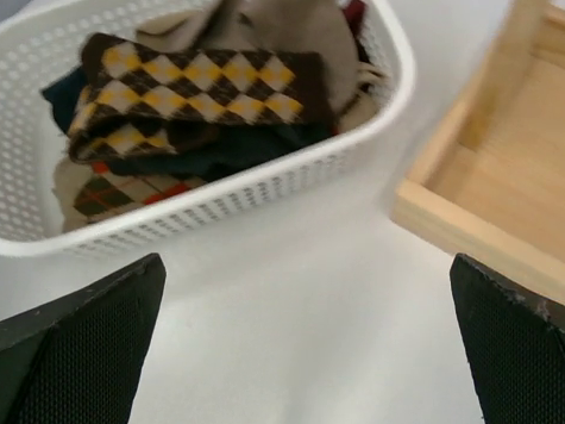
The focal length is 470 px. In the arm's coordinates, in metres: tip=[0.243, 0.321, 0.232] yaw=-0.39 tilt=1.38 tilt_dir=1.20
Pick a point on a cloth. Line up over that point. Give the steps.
Cloth: pixel (149, 103)
Where the gripper would land: (334, 370)
Offset right in the image ≈ -0.125 m
Offset up in the image ≈ 0.165 m
Image right, in the arm's axes = (cos(yaw), sin(yaw)) = (cos(-0.39), sin(-0.39)) = (0.925, -0.380)
Image up, in the arm's axes = (-sin(yaw), cos(yaw)) = (0.380, 0.925)
Move = offset right × image right + offset up × image up = -0.125 × (0.925, -0.380) + 0.165 × (0.380, 0.925) = (-0.053, 0.200) m
Goal = tip + move = (0.243, 0.321) + (-0.053, 0.200) = (0.190, 0.521) m
Length of the move = √((-0.053)² + 0.200²) = 0.207 m
Lined up already (within 0.02 m)? 0.207 ≥ 0.02, so no
